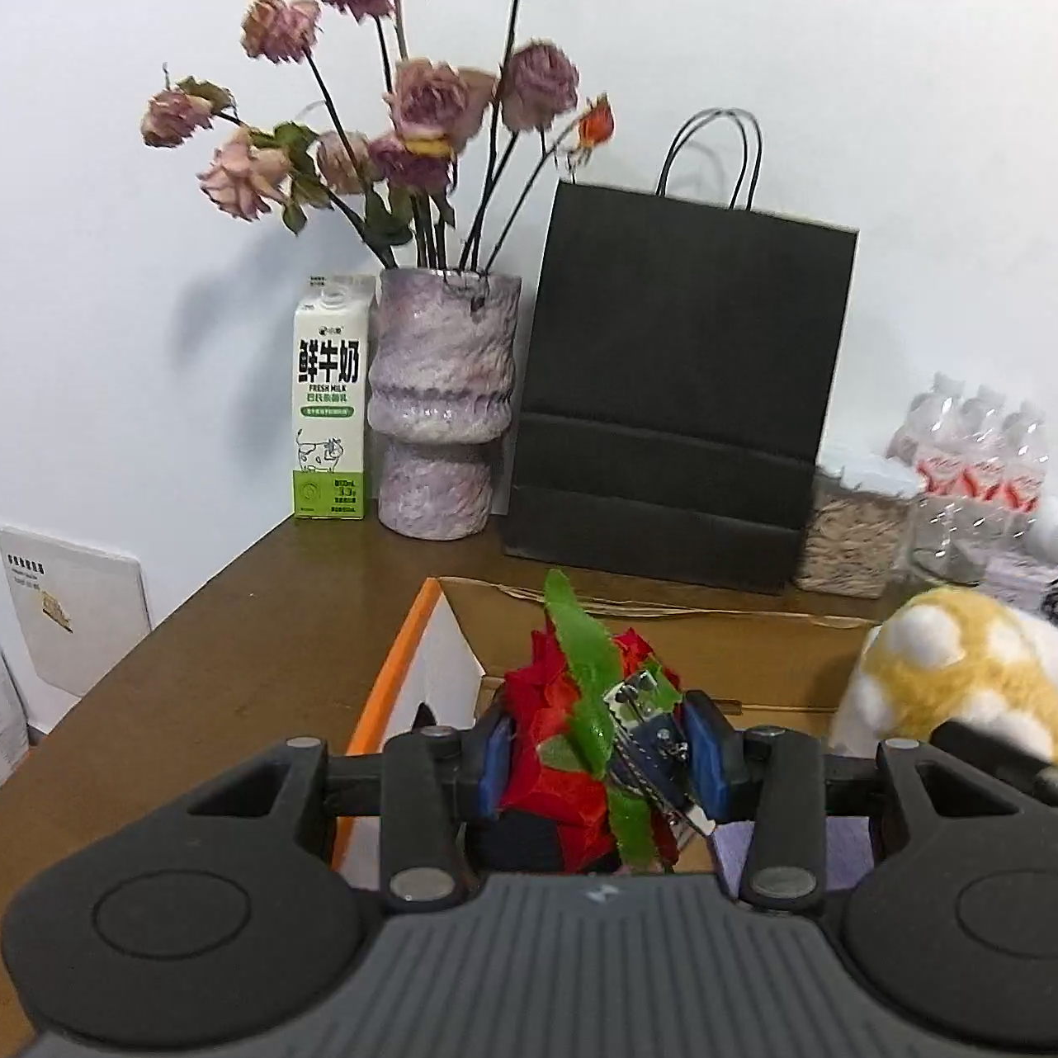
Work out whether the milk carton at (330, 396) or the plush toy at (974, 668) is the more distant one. milk carton
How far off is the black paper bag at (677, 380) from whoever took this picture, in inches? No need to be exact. 20
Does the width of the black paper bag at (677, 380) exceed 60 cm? No
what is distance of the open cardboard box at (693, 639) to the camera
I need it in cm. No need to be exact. 36
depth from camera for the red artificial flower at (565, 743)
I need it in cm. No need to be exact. 13
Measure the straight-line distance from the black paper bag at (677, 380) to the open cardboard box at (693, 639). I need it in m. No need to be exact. 0.24
